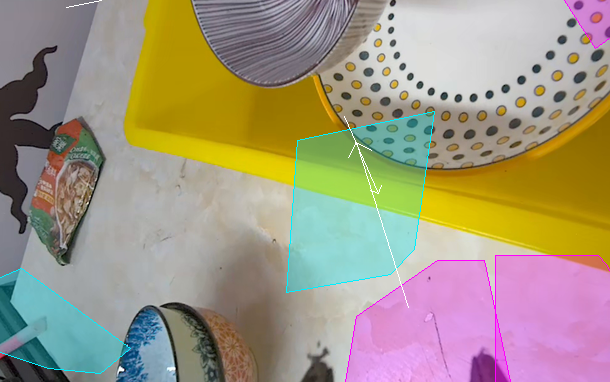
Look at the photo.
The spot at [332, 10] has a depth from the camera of 20.4 centimetres.
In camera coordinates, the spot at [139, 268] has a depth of 49.1 centimetres.
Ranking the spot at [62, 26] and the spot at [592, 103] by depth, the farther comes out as the spot at [62, 26].
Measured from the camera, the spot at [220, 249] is 40.7 centimetres away.
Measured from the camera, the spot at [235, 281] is 39.0 centimetres away.
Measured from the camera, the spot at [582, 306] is 20.4 centimetres away.
